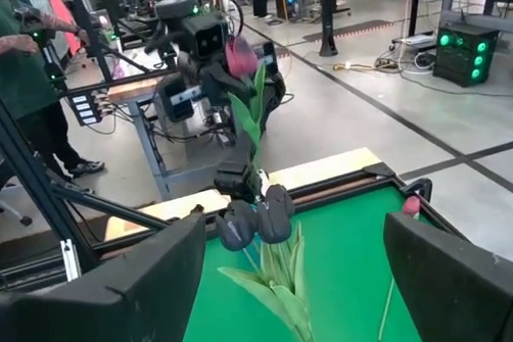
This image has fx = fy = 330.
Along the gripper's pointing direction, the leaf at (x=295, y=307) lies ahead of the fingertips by 17 centimetres.
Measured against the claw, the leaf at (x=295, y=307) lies right.
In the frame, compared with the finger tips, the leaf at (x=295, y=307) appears lower.
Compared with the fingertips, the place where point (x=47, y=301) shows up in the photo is lower.
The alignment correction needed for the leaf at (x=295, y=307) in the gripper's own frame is 2 centimetres right and 19 centimetres down.
